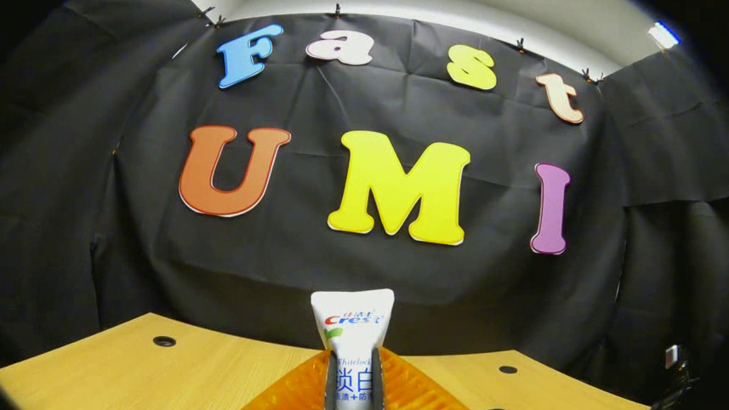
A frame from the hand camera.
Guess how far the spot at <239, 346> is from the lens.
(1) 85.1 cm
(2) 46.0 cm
2
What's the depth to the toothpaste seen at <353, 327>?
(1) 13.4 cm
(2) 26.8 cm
1
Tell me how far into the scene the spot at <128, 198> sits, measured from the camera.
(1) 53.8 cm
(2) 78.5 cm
1
